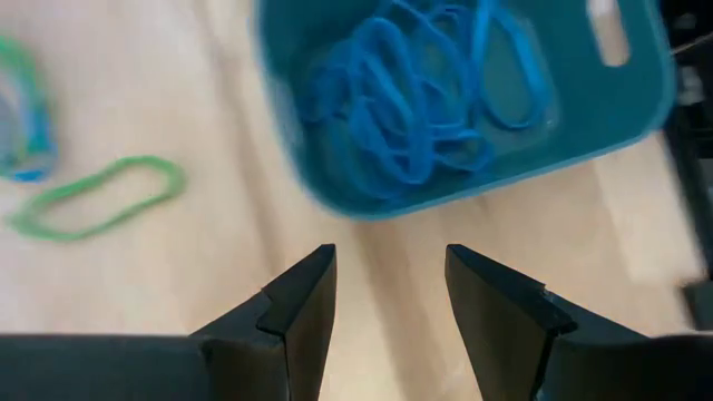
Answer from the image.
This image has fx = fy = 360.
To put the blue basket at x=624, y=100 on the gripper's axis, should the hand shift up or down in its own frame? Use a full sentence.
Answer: In the gripper's own frame, pointing straight at the blue basket at x=624, y=100 requires the gripper to move up.
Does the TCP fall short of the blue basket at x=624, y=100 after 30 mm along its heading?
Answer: Yes
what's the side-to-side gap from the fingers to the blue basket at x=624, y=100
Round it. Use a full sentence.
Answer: I need to move sideways to line up with the blue basket at x=624, y=100, and the move is 11 cm right.
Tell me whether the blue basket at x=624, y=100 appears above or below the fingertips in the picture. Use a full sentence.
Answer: In the picture, the blue basket at x=624, y=100 is above the fingertips.
